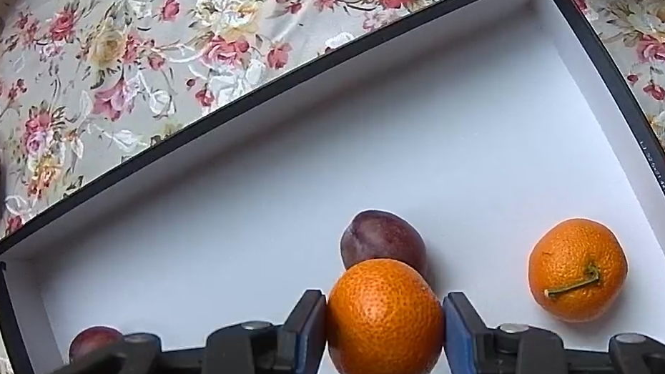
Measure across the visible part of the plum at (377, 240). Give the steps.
Real span ≈ 3.6 cm
Endpoints: (340, 237), (426, 246)
Apparent span = √((426 - 340)² + (246 - 237)²) = 86 px
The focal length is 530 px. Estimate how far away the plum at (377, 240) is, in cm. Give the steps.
Distance = focal length · real span / apparent span = 530 · 3.6 / 86 = 22.2 cm
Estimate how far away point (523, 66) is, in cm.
25.3
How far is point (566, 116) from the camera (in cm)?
24.6
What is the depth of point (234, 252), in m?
0.251
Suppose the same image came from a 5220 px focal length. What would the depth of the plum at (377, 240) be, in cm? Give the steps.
Distance = focal length · real span / apparent span = 5220 · 3.6 / 86 = 218.5 cm
